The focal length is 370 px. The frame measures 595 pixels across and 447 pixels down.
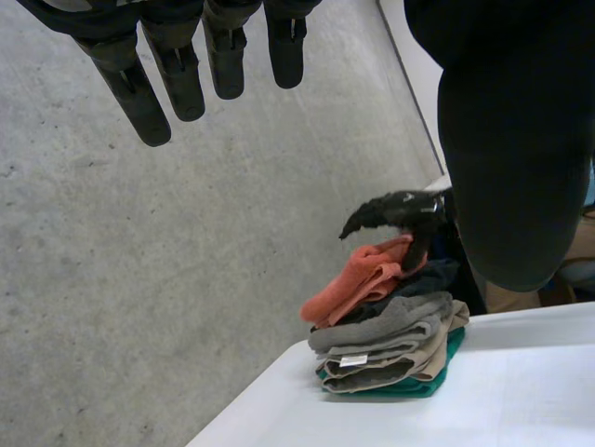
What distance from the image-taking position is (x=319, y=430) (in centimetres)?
56.0

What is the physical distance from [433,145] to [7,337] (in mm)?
2624

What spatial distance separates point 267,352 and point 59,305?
482mm

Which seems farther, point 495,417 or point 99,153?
point 99,153

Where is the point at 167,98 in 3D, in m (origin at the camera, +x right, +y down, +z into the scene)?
(-0.318, -0.313, 0.885)

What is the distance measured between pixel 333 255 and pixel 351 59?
1.177m

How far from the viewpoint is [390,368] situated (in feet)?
1.792

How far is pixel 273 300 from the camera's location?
3.214 feet

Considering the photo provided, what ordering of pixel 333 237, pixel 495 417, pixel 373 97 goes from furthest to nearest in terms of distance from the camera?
pixel 373 97 > pixel 333 237 > pixel 495 417

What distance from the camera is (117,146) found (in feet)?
2.459

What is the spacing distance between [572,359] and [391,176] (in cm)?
145.3

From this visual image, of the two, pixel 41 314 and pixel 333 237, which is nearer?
pixel 41 314

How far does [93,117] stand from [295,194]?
619 mm

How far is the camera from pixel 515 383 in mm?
490

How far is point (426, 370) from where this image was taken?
1.721 ft

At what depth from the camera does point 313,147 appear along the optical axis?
53.44 inches

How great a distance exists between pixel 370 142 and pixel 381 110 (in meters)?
0.367

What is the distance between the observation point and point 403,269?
2.019ft

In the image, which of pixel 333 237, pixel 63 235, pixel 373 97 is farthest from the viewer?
pixel 373 97

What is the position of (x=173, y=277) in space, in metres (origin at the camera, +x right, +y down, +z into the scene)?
(-0.263, 0.106, 0.768)

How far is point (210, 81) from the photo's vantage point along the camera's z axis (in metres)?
1.015

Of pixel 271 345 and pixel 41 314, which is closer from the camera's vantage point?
pixel 41 314

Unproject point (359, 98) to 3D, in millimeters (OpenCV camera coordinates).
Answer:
(306, -645, 1831)
